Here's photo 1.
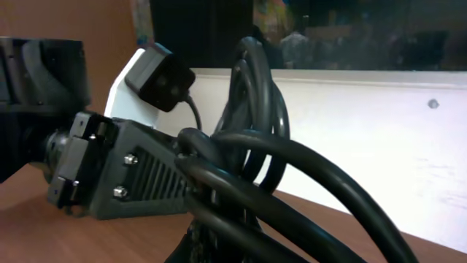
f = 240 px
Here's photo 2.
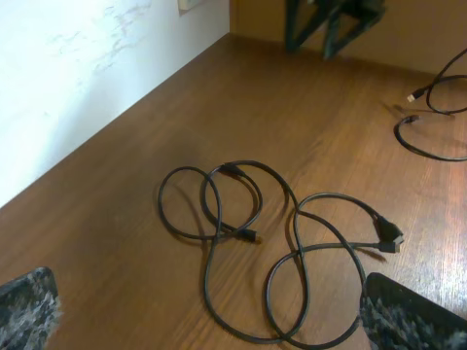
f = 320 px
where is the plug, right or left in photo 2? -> right
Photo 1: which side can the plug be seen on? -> left
